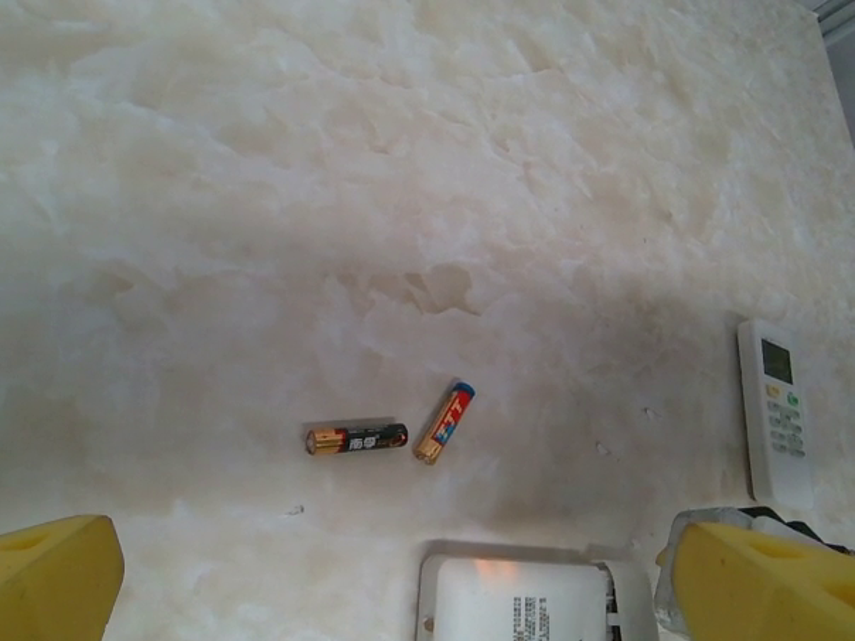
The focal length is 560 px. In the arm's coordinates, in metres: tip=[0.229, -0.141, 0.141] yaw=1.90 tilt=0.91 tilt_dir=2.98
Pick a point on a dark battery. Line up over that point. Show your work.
Dark battery: at (324, 442)
Spot straight below the gripper: (209, 533)
Error right in the image ≈ 0.039 m
Error up in the image ≈ 0.035 m
Image right, in the arm's axes = (cos(yaw), sin(yaw)) = (cos(1.90), sin(1.90)) = (-0.323, 0.946)
Image up, in the arm's axes = (-sin(yaw), cos(yaw)) = (-0.946, -0.323)
Move = error right × image right + error up × image up = 0.039 × (-0.323, 0.946) + 0.035 × (-0.946, -0.323) = (-0.046, 0.026) m
New position = tip + move = (0.229, -0.141) + (-0.046, 0.026) = (0.183, -0.115) m
Length of the move = √((-0.046)² + 0.026²) = 0.053 m
Lined up before the move (within 0.02 m)? 0.053 ≥ 0.02, so no
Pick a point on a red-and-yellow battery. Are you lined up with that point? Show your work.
Red-and-yellow battery: at (460, 396)
Spot straight below the gripper: (209, 533)
Error right in the image ≈ 0.105 m
Error up in the image ≈ 0.062 m
Image right, in the arm's axes = (cos(yaw), sin(yaw)) = (cos(1.90), sin(1.90)) = (-0.323, 0.946)
Image up, in the arm's axes = (-sin(yaw), cos(yaw)) = (-0.946, -0.323)
Move = error right × image right + error up × image up = 0.105 × (-0.323, 0.946) + 0.062 × (-0.946, -0.323) = (-0.093, 0.079) m
New position = tip + move = (0.229, -0.141) + (-0.093, 0.079) = (0.136, -0.062) m
Length of the move = √((-0.093)² + 0.079²) = 0.122 m
Lined up (within 0.02 m)? 0.122 ≥ 0.02, so no
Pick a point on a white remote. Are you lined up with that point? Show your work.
White remote: at (775, 406)
Spot straight below the gripper: (209, 533)
Error right in the image ≈ 0.365 m
Error up in the image ≈ 0.084 m
Image right, in the arm's axes = (cos(yaw), sin(yaw)) = (cos(1.90), sin(1.90)) = (-0.323, 0.946)
Image up, in the arm's axes = (-sin(yaw), cos(yaw)) = (-0.946, -0.323)
Move = error right × image right + error up × image up = 0.365 × (-0.323, 0.946) + 0.084 × (-0.946, -0.323) = (-0.197, 0.318) m
New position = tip + move = (0.229, -0.141) + (-0.197, 0.318) = (0.032, 0.177) m
Length of the move = √((-0.197)² + 0.318²) = 0.374 m
Lined up (within 0.02 m)? 0.374 ≥ 0.02, so no
